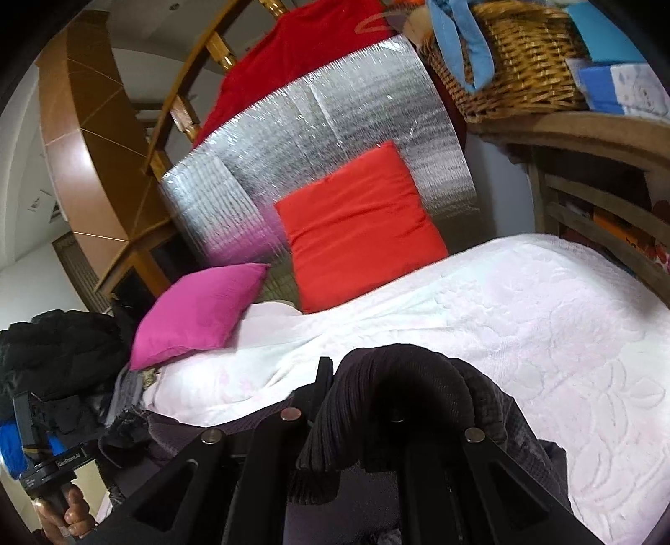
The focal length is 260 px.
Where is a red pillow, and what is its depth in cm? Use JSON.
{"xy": [359, 229], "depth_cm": 65.1}
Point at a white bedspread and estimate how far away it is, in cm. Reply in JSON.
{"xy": [487, 317], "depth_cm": 35.6}
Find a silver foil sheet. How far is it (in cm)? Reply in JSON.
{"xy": [375, 95], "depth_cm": 58.0}
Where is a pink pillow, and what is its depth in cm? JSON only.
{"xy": [199, 313], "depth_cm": 54.2}
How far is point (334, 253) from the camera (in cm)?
66.6
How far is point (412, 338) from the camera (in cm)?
40.0
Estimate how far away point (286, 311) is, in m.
0.64
